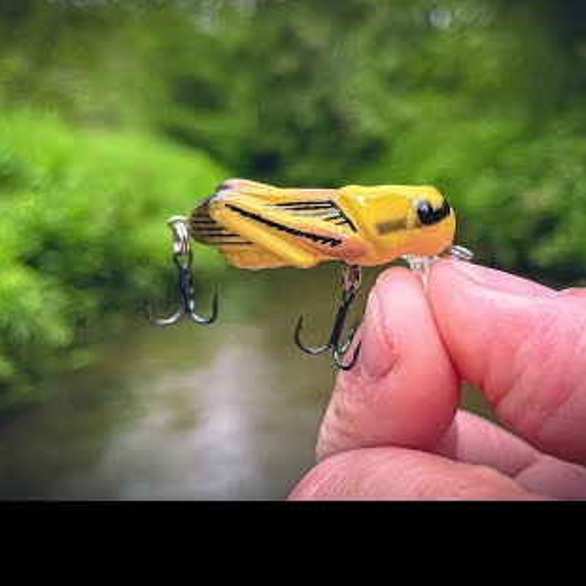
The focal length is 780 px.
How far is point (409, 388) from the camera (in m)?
0.097
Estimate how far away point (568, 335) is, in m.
0.092
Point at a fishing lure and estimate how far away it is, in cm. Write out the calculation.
Location: (314, 237)
Edges: (174, 248), (454, 229)
Size in the image = √((454 - 174)² + (248 - 229)²) = 281 px
Physical size ≈ 3.4 cm
Depth = focal length × physical size / size in the image = 780 × 3.4 / 281 = 9.4 cm
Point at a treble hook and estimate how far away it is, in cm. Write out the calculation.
Location: (341, 320)
Edges: (337, 365), (354, 265)
Size in the image = √((354 - 337)² + (365 - 265)²) = 101 px
Physical size ≈ 1.3 cm
Depth = focal length × physical size / size in the image = 780 × 1.3 / 101 = 10.0 cm
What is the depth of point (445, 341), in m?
0.097
